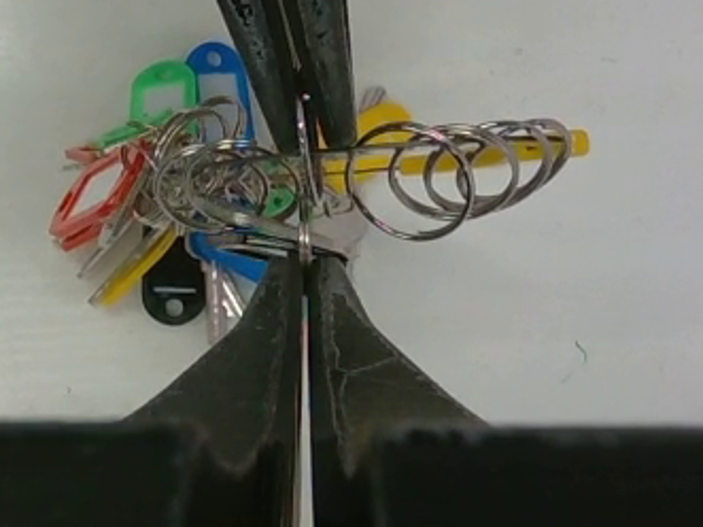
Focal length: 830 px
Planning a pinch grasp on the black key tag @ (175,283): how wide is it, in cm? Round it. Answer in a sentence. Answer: The physical width of the black key tag @ (175,283) comes out to 2 cm.
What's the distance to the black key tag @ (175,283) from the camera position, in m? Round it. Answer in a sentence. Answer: From where the picture was taken, the black key tag @ (175,283) is about 0.28 m away.
